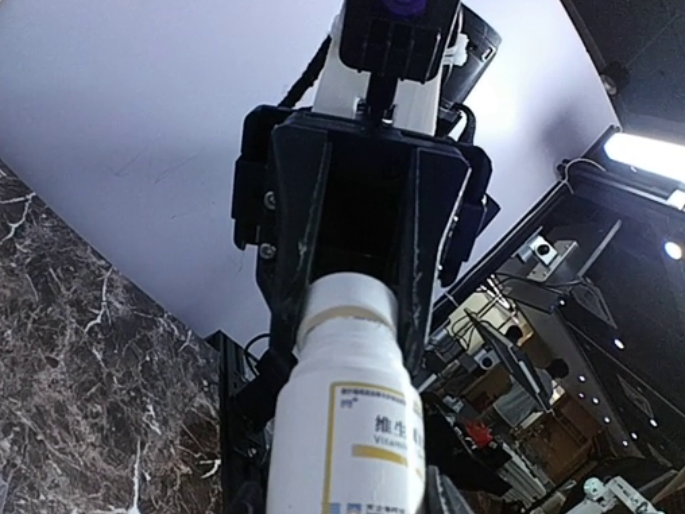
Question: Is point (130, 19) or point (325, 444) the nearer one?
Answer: point (325, 444)

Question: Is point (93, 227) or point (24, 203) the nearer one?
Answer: point (24, 203)

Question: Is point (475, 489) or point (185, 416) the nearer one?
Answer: point (185, 416)

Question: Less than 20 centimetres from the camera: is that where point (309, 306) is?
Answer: Yes

